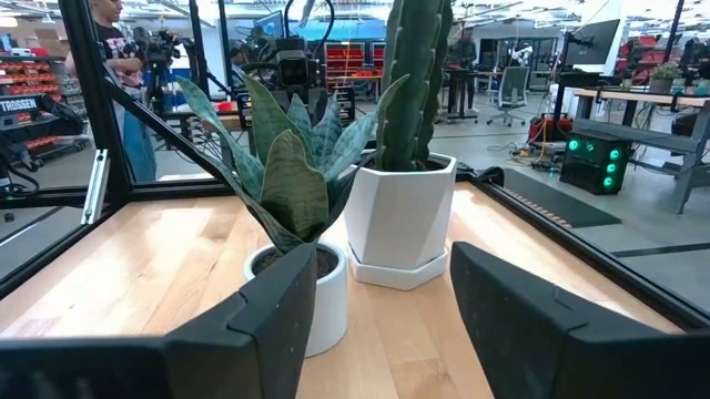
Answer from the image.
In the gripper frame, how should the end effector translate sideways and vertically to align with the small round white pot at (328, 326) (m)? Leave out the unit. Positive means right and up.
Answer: [-0.032, -0.163]
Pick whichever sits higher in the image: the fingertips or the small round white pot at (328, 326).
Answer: the fingertips
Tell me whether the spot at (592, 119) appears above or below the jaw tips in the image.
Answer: above
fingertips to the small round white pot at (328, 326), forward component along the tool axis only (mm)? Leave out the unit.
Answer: 163
